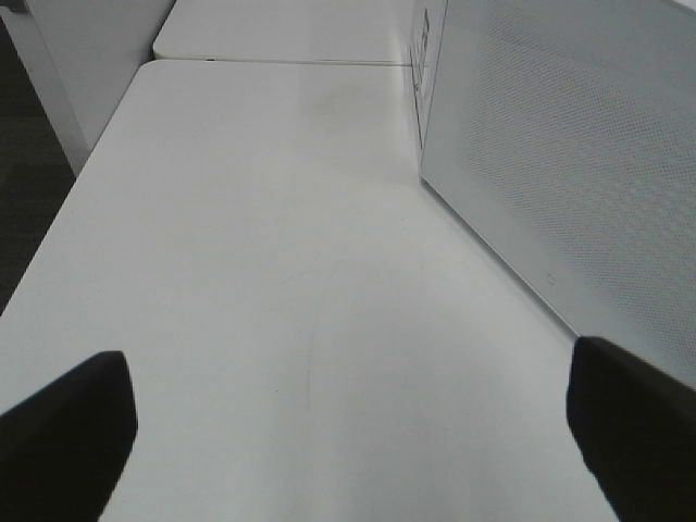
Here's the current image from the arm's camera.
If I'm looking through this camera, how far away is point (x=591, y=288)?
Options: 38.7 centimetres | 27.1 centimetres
38.7 centimetres
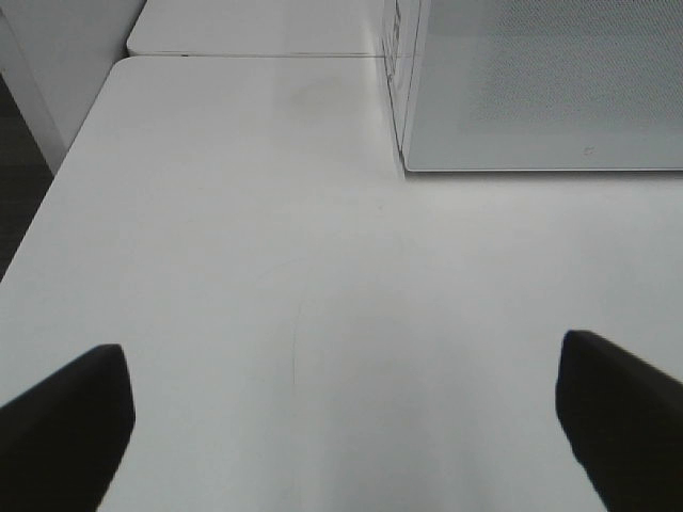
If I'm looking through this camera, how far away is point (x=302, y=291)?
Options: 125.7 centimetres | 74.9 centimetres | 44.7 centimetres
44.7 centimetres
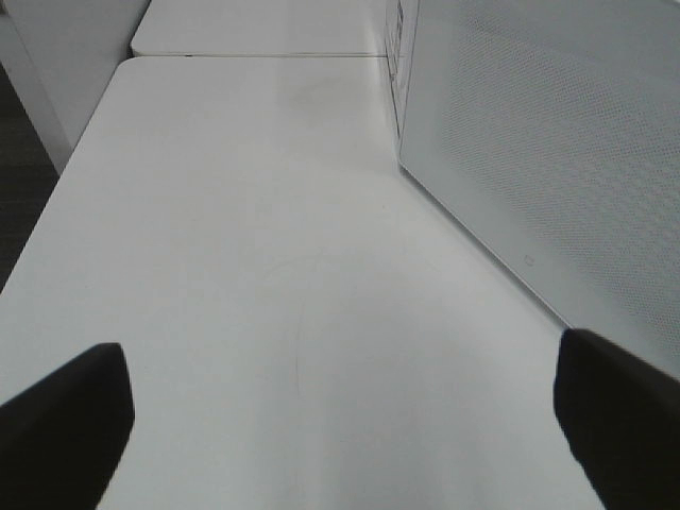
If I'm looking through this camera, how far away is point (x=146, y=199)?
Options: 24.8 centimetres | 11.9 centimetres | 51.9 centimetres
51.9 centimetres
